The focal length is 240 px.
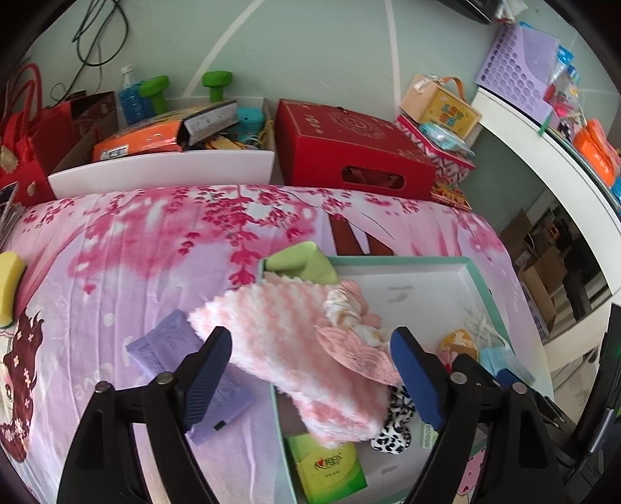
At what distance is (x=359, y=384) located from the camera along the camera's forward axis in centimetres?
14.0

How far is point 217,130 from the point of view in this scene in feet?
1.09

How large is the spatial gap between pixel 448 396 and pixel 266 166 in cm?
34.0

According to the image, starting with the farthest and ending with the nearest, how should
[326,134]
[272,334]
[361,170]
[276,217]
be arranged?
[361,170], [326,134], [276,217], [272,334]

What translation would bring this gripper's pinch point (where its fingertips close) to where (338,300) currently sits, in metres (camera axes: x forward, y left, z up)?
(0.037, -0.021, 0.011)

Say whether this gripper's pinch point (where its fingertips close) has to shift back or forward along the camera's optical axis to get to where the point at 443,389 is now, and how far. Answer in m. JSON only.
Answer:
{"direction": "back", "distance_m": 0.066}

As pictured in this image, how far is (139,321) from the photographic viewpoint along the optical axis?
173 millimetres

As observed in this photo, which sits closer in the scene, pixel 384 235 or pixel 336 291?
pixel 336 291

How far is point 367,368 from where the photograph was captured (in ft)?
0.41

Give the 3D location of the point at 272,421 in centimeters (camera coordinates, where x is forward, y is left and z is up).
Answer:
(15.9, 2.9, -12.2)

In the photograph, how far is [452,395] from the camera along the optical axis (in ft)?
0.21

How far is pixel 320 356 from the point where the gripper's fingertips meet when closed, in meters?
0.03

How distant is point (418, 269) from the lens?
0.28 m

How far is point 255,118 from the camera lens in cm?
43.2

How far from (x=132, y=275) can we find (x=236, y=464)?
200 mm

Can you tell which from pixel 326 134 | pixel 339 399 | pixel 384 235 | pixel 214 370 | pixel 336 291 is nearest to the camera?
pixel 214 370

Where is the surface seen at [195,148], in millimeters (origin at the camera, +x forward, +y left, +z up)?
(289, 167, 173)

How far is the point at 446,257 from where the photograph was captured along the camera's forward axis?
28.1 cm

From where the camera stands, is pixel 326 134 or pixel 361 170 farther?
pixel 361 170

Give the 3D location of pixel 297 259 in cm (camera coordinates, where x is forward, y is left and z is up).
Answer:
(21.3, 1.0, 0.7)

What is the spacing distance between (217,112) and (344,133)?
24.1cm

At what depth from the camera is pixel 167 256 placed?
21.8 centimetres

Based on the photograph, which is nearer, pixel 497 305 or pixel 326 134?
pixel 497 305

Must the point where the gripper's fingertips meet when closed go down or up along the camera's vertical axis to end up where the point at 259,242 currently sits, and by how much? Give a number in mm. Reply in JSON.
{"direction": "up", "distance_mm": 62}

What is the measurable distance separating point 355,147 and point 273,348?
375 mm

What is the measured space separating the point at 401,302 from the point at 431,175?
369 mm

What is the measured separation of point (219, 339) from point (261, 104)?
1.929 ft
